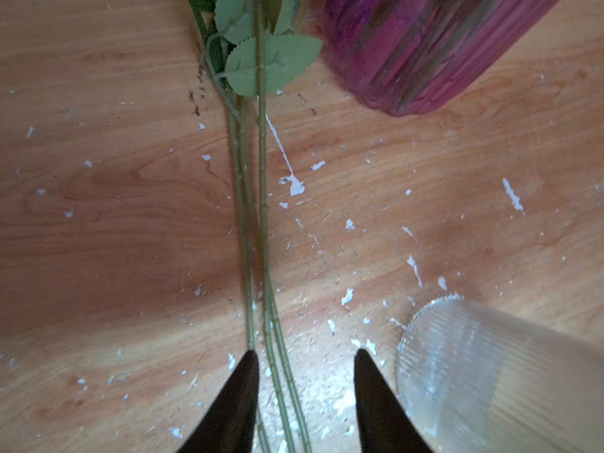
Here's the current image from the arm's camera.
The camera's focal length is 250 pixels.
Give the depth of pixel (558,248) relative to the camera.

approximately 20.5cm

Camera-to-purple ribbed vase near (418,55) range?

approximately 12.7cm

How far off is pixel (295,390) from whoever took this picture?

approximately 16.1cm

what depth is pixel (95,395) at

approximately 14.2cm

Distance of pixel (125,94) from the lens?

approximately 15.0cm

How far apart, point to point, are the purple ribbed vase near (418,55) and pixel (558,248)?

approximately 19.5cm

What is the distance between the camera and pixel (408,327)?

approximately 17.4cm

